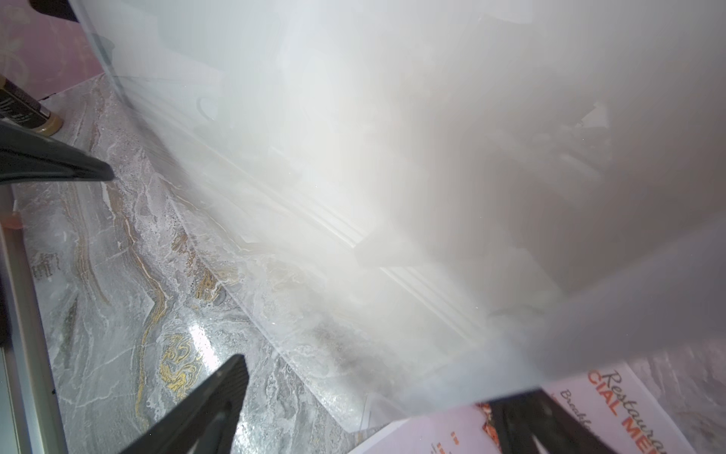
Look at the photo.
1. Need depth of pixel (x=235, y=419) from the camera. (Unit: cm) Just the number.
8.8
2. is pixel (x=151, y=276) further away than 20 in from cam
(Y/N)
N
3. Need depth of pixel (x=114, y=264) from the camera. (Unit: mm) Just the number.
292
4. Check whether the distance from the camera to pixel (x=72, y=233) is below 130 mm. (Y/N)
N
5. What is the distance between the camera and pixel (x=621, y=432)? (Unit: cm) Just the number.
22.0
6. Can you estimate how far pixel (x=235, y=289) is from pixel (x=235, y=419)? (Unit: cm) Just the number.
21.0
